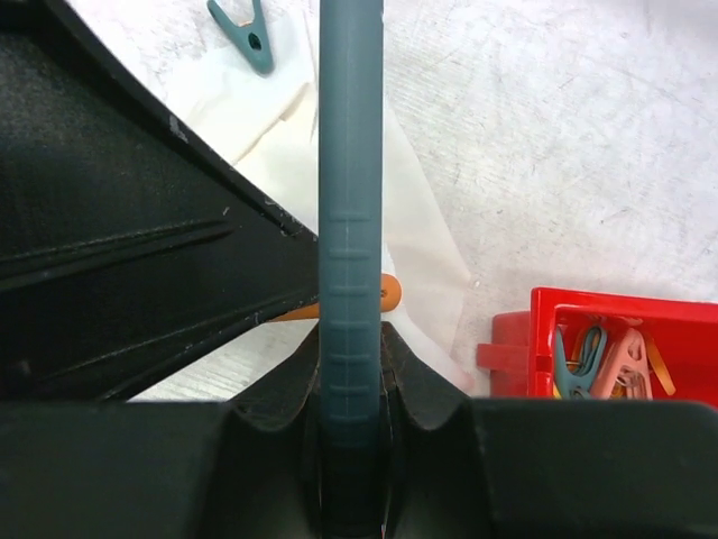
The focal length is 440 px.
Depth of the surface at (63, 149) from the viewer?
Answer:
72 mm
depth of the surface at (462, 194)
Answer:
290 mm
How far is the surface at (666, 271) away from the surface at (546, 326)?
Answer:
154 mm
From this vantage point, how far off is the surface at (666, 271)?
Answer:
292 mm
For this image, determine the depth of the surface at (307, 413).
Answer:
75 mm
